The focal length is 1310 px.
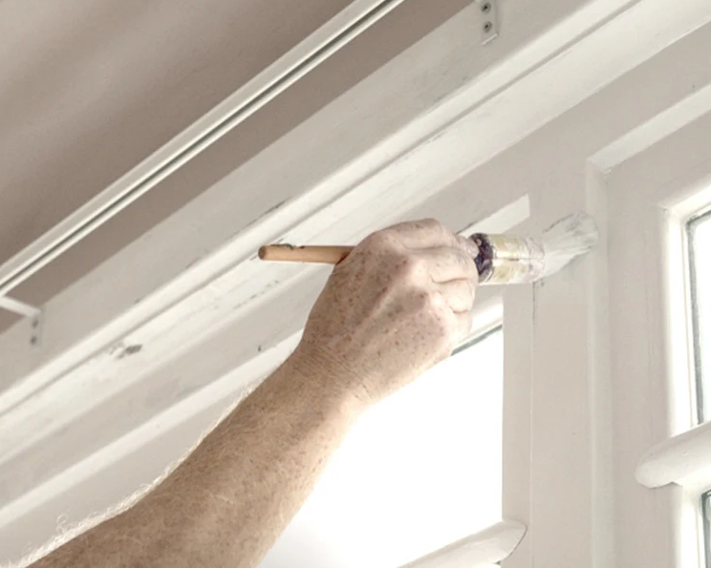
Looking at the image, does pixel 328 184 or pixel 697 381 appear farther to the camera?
pixel 328 184

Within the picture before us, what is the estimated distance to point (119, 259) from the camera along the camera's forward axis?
1730mm

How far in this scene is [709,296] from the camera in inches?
43.9

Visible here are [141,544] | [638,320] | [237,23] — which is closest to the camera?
[141,544]

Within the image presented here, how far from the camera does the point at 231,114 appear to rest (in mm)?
1398

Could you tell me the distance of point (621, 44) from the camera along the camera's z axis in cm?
123

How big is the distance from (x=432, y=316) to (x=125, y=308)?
71 centimetres

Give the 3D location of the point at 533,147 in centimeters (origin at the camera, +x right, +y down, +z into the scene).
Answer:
(18, -14, 131)

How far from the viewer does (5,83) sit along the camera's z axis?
1678 millimetres

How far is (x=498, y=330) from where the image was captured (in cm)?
132

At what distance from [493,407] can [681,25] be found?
1.38 ft

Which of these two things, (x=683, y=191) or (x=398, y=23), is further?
(x=398, y=23)

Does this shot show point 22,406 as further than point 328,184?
Yes

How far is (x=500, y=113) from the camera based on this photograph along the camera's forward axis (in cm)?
131

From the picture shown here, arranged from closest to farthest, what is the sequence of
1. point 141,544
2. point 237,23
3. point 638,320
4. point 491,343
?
point 141,544
point 638,320
point 491,343
point 237,23

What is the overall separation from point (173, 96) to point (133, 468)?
48cm

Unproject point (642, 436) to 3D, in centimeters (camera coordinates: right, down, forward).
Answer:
(23, 12, 106)

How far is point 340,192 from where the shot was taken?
4.74 feet

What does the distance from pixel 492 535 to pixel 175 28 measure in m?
0.79

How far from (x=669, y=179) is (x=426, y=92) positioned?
0.99 feet

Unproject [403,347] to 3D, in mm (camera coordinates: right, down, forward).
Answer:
(38, 51, 1030)

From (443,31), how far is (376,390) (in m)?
0.51

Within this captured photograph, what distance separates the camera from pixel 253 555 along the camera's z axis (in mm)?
952
